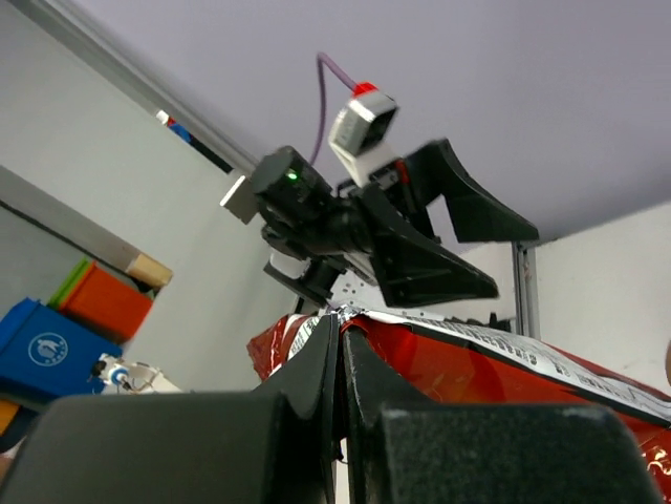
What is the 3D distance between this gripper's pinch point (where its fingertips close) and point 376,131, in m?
0.214

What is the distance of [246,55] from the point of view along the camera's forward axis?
65.5 cm

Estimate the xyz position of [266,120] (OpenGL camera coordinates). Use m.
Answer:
(-0.139, 0.250, -0.744)

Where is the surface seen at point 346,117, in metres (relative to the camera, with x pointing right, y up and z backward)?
(0.002, 0.108, -0.315)

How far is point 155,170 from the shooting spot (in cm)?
218.9

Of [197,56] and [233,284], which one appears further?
[233,284]

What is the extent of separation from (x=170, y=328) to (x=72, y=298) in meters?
0.437

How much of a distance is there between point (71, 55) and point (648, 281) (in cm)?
253.6

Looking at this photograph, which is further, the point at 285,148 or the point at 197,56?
the point at 197,56

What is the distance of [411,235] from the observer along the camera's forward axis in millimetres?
303

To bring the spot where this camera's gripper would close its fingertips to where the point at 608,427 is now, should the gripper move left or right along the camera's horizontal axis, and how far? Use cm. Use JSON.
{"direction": "right", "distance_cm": 2.3}

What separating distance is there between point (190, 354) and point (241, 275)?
1.767 feet

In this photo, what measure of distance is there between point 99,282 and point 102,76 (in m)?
1.104

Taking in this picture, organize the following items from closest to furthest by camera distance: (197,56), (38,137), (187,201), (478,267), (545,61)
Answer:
(545,61) → (197,56) → (478,267) → (38,137) → (187,201)

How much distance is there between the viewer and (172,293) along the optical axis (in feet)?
6.781

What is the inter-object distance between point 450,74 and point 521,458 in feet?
2.180

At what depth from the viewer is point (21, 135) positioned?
5.771 ft

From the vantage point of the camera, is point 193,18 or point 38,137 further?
point 38,137

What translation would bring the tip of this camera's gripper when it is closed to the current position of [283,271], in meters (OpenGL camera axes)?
(-0.097, -0.003, -0.528)

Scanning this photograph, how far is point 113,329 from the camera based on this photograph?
1.860 meters

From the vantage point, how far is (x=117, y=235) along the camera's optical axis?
1.948 meters

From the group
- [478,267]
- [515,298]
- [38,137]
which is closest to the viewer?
[515,298]

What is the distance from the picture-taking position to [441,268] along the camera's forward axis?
0.300 m

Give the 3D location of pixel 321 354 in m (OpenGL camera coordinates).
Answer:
(-0.005, -0.023, -0.098)

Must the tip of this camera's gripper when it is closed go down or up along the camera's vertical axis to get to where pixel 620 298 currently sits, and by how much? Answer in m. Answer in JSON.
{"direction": "down", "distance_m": 0.043}

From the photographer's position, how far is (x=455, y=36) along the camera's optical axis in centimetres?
56.9

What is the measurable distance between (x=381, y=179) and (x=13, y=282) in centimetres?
200.9
